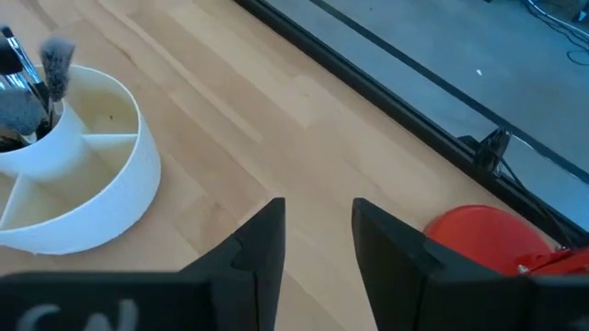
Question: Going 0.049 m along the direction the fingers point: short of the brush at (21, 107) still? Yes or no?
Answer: yes

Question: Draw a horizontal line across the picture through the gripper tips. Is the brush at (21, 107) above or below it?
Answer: above

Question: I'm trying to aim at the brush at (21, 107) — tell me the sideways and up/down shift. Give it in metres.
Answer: left 0.175, up 0.026

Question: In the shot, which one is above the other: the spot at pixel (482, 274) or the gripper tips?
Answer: the gripper tips

